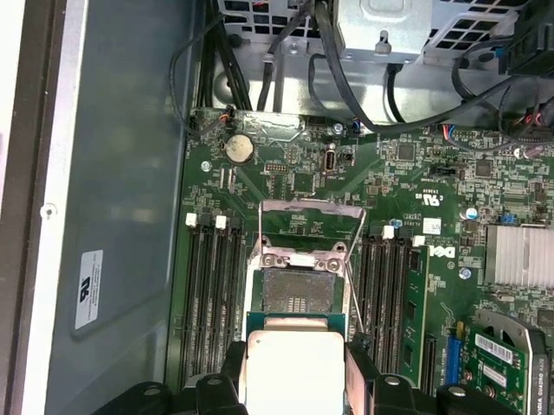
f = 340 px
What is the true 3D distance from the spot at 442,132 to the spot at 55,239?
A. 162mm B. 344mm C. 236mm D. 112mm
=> C. 236mm
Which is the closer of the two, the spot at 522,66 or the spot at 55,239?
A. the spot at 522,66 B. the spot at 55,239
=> B. the spot at 55,239
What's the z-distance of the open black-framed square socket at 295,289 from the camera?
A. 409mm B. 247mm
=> B. 247mm
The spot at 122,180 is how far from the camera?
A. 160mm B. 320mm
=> A. 160mm
